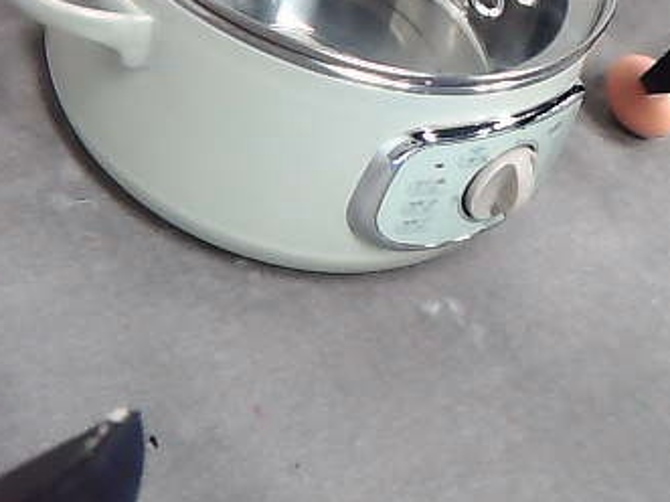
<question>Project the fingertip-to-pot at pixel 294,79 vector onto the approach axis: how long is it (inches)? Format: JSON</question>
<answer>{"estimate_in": 8.4}</answer>
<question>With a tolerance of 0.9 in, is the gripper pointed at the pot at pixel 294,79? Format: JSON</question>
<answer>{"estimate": false}</answer>
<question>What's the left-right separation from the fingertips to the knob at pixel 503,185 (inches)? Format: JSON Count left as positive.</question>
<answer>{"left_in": -0.8}</answer>
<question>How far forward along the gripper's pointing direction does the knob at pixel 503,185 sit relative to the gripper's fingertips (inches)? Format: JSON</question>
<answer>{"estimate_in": 10.4}</answer>
